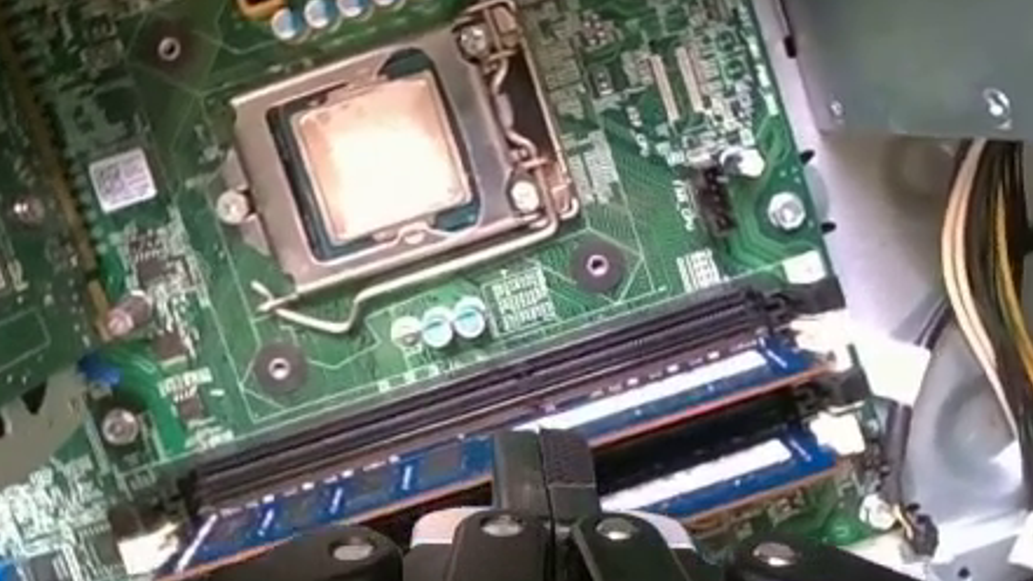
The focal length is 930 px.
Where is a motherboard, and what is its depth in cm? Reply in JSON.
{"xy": [244, 111], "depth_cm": 20.2}
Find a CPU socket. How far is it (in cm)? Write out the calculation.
Location: (406, 158)
Endpoints: (242, 232), (547, 112)
Size in pixels = √((547 − 242)² + (232 − 112)²) = 328 px
True size ≈ 7.3 cm
Depth = focal length × true size / size in pixels = 930 × 7.3 / 328 = 20.7 cm
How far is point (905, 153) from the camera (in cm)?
21.6
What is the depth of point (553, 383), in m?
0.20
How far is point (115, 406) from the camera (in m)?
0.21
